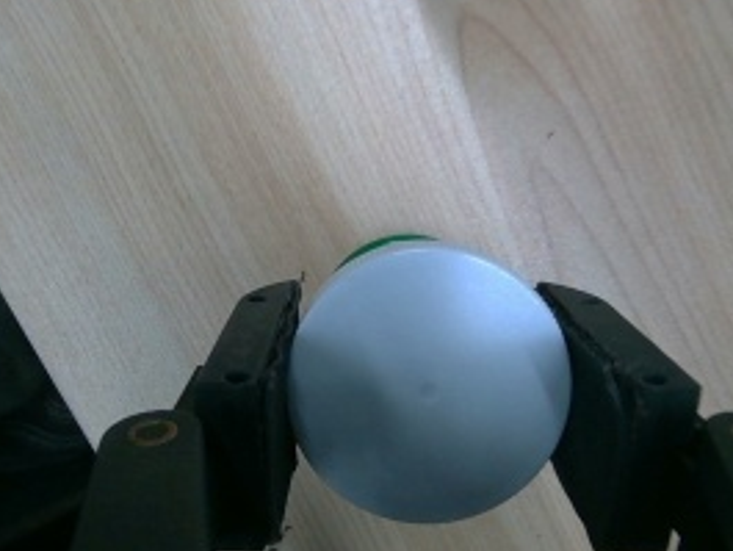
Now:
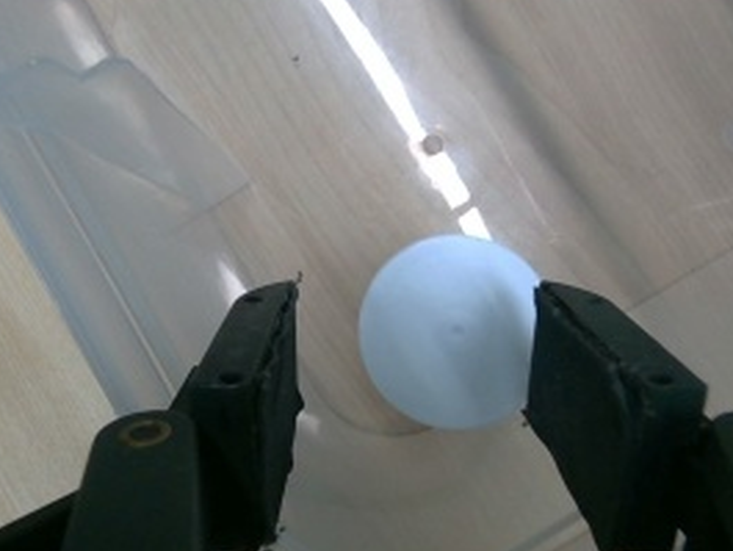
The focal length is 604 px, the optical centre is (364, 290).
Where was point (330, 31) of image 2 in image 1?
out of view
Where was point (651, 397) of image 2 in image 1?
on the gripper
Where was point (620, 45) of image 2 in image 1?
out of view
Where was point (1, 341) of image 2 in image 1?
out of view
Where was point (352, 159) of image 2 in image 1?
out of view
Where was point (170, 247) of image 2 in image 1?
out of view
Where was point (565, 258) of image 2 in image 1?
out of view
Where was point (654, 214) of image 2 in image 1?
out of view
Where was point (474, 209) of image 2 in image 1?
out of view
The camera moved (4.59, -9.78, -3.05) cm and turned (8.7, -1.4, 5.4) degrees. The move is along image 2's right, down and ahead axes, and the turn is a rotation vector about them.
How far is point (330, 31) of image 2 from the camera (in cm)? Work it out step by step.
Same point in image 1: out of view, so can't triangulate
Estimated depth ~ 18.1 cm
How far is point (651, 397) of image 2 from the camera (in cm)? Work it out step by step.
Same point in image 1: it moves with the camera, so can't triangulate
Estimated depth ~ 6.9 cm
